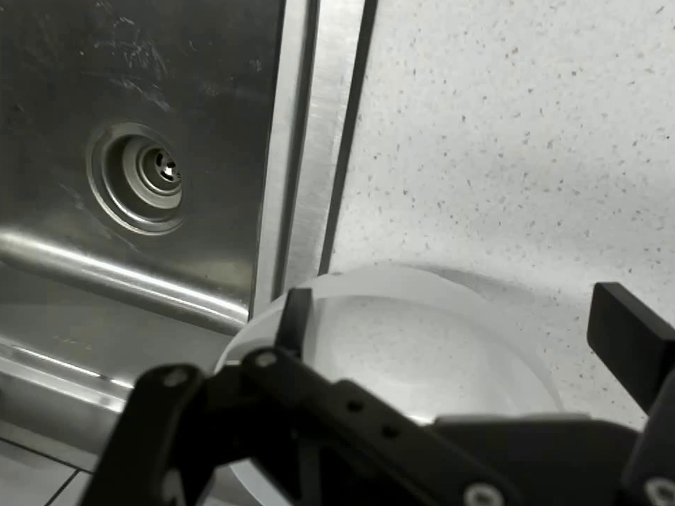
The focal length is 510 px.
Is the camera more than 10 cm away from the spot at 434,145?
Yes
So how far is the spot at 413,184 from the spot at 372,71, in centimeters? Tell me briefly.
Approximately 6.8 cm.
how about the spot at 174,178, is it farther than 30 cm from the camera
Yes
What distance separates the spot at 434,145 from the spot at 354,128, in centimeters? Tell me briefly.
Best guess: 4.7 cm.
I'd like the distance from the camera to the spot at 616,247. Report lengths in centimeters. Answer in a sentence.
That's 28.4 cm.
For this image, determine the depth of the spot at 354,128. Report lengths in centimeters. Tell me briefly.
29.3 cm, roughly.
